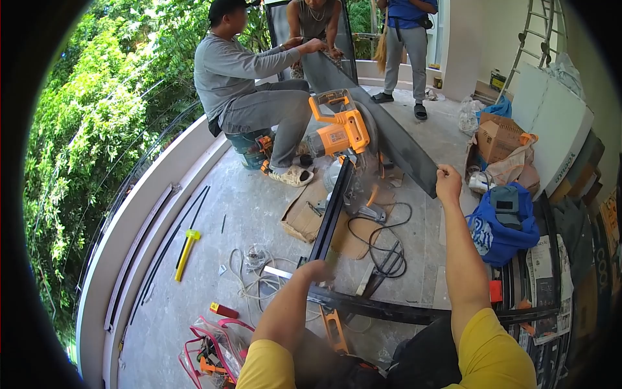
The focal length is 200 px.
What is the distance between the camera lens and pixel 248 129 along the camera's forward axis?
36.06 inches

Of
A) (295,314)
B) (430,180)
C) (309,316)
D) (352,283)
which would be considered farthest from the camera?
(352,283)

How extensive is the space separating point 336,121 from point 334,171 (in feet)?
1.228

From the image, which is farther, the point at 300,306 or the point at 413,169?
the point at 413,169

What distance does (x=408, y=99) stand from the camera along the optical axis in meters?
1.730

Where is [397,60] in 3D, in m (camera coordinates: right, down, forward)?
(0.572, -1.142, 1.291)

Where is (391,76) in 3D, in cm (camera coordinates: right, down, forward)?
(55.7, -106.7, 146.2)

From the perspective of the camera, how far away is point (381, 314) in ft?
1.884

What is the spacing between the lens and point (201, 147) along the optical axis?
133.6 centimetres

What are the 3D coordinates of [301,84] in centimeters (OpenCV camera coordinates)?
(-17.2, -72.1, 110.8)

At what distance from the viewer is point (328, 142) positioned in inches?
27.57

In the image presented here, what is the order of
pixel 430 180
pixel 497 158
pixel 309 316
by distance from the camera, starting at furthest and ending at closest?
pixel 497 158
pixel 309 316
pixel 430 180

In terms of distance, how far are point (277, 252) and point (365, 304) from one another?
44.0cm

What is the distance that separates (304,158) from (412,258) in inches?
32.80

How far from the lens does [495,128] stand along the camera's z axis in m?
0.797

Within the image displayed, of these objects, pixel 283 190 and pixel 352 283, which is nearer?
pixel 352 283

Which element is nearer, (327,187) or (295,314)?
(295,314)

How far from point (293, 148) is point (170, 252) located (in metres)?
0.920

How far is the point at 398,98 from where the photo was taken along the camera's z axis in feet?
5.739

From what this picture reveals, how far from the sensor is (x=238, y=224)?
952mm

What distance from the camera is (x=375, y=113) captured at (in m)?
0.672

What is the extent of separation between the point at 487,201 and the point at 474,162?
0.460 metres

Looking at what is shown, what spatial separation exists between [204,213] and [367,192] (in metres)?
0.923
